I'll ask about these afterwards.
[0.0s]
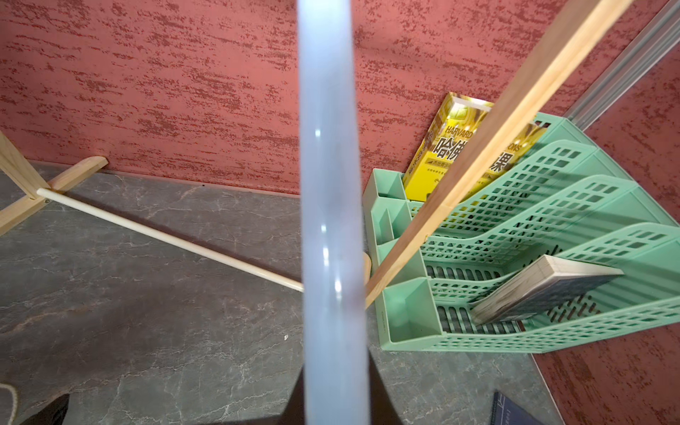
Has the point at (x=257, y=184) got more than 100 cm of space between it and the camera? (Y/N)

N

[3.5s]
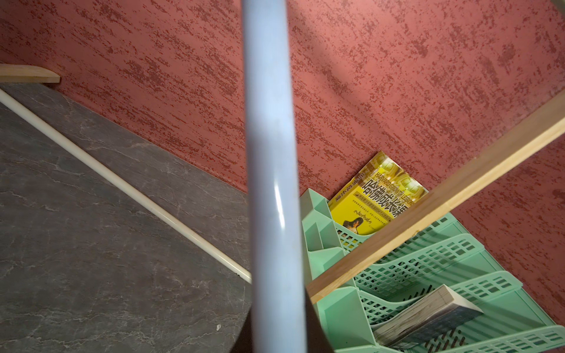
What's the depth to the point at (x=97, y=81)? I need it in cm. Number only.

38.7

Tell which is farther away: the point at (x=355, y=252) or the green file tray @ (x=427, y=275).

green file tray @ (x=427, y=275)

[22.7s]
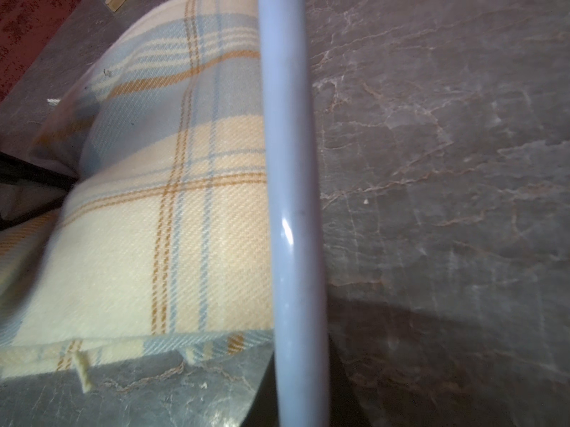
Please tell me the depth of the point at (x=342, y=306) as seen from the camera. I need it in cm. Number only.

11.9

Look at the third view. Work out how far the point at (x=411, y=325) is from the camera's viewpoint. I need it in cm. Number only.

10.5

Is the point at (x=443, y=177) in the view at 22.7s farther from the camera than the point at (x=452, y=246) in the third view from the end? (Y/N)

N

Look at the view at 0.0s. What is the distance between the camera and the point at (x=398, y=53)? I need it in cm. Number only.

37.3

